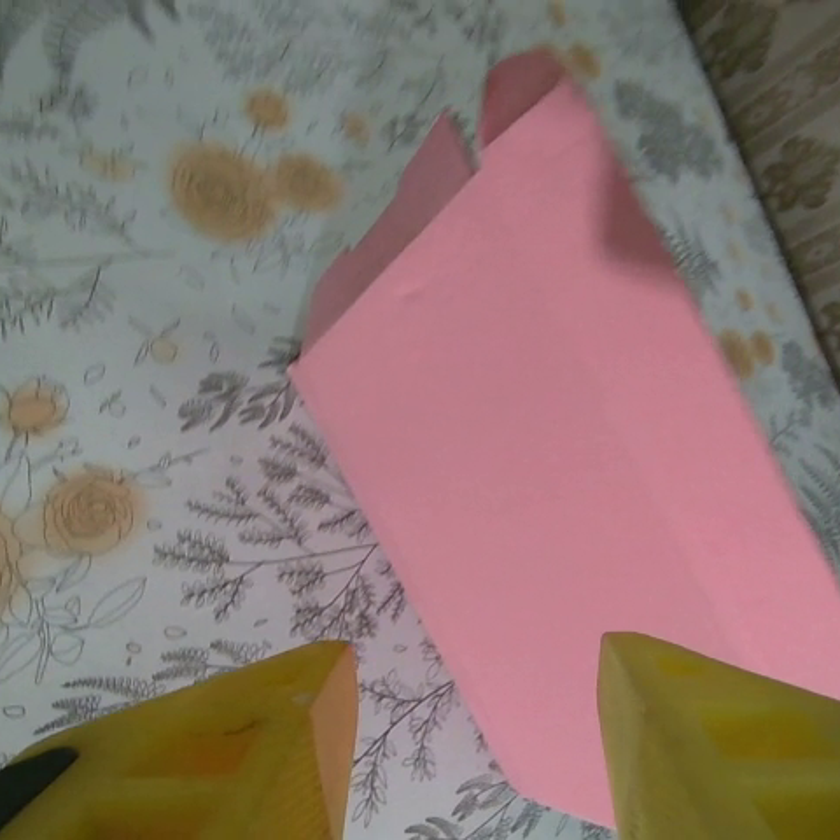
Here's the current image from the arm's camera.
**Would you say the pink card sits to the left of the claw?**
no

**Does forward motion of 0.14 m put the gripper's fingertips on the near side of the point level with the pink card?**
no

